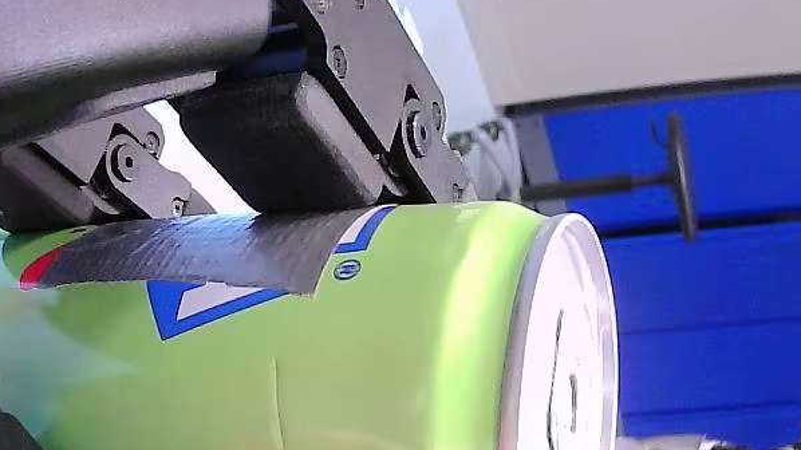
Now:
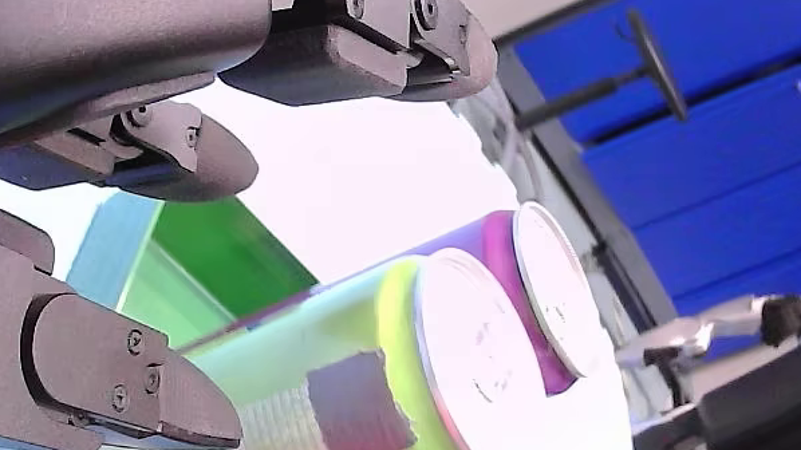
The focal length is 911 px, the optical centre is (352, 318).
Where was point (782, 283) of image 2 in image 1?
[737, 430]
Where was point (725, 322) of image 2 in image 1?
out of view
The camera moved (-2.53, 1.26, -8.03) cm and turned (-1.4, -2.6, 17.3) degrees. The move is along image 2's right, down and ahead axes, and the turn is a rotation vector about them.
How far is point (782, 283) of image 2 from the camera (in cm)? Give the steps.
In image 1: (737, 430)
Lens distortion: too large to triangulate
Estimated depth: about 325.2 cm
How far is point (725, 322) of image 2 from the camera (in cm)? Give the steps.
In image 1: out of view, so can't triangulate
Estimated depth: about 232.5 cm
